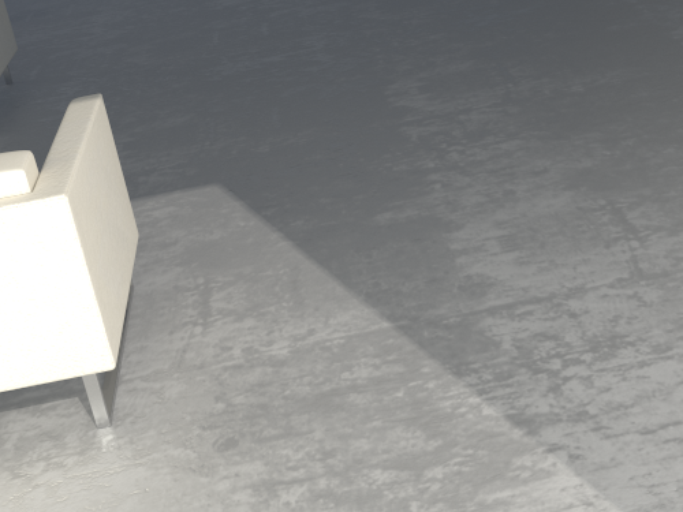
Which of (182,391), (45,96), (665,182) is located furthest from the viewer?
(45,96)

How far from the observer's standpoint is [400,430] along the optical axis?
2.64 meters

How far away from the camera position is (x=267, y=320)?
3231 millimetres

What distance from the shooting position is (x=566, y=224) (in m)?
3.45

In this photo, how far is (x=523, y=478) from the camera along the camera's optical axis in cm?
240

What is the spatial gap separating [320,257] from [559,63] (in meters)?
1.79

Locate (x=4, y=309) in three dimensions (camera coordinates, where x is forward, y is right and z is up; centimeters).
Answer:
(271, -75, -12)

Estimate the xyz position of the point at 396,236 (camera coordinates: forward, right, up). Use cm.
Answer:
(358, 16, 6)

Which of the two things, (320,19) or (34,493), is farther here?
(320,19)

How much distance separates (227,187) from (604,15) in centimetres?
214

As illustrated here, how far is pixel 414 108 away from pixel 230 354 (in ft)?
6.04

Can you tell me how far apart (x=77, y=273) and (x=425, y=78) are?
259 centimetres

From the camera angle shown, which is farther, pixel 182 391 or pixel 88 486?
pixel 182 391

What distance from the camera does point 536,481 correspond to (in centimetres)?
239

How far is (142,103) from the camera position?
17.6ft

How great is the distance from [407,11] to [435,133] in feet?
6.22

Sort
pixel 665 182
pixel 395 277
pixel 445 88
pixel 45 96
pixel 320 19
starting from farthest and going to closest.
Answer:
pixel 320 19, pixel 45 96, pixel 445 88, pixel 665 182, pixel 395 277

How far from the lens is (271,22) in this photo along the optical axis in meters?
6.37

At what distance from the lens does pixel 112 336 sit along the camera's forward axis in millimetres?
2826

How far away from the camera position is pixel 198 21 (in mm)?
6693

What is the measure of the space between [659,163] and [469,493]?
1713 millimetres

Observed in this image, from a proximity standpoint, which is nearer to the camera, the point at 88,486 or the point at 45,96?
the point at 88,486

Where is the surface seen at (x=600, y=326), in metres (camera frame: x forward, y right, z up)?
(2.89, 0.62, -0.17)
